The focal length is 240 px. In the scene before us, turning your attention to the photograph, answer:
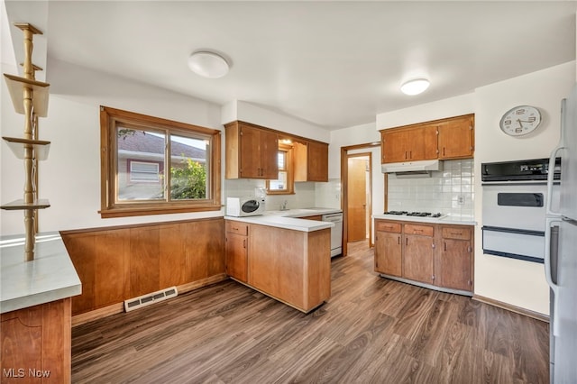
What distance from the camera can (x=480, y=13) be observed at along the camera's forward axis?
5.35 ft

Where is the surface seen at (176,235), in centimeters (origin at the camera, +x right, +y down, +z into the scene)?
(-140, 55, 294)

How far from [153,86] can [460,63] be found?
331 cm

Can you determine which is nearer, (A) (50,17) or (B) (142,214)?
(A) (50,17)

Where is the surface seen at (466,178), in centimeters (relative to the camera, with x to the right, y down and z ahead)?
(245, -19, 325)

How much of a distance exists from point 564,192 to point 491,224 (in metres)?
1.57

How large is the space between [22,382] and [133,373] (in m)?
1.09

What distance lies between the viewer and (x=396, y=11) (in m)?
1.62

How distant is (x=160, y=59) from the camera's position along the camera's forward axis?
2205 mm

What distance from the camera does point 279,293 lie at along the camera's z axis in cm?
267

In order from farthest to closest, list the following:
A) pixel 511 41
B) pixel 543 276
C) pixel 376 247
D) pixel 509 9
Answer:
pixel 376 247 > pixel 543 276 > pixel 511 41 > pixel 509 9

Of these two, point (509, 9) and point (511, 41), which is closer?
point (509, 9)

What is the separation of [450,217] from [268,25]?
10.5ft

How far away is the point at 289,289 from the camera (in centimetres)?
257

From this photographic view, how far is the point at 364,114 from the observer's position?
12.6ft

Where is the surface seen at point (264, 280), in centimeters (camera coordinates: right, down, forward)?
(-29, 107, 283)

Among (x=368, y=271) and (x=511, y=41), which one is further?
(x=368, y=271)

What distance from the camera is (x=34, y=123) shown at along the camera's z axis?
158cm

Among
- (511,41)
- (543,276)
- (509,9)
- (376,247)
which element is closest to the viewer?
(509,9)

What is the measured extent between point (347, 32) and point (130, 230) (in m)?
2.88

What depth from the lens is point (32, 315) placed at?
838mm

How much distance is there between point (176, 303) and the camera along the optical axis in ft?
8.89

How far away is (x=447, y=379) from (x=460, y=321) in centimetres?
92
